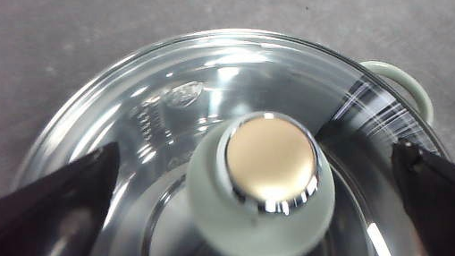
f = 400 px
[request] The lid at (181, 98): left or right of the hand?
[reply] Looks like left.
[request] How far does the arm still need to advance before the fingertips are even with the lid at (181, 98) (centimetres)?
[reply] Roughly 14.1 cm.
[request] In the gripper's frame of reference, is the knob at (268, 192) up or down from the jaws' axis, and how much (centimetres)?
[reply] Go 3.5 cm down.
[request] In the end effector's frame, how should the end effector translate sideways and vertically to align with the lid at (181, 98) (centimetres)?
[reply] Move the gripper 5.3 cm left and 4.5 cm down.
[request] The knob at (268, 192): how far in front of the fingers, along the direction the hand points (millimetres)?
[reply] Approx. 27 mm.
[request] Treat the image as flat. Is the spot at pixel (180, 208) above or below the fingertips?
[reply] The spot at pixel (180, 208) appears below the fingertips in the image.
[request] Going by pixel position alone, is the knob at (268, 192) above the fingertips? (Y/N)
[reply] N.
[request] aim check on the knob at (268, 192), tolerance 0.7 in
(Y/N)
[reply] N.
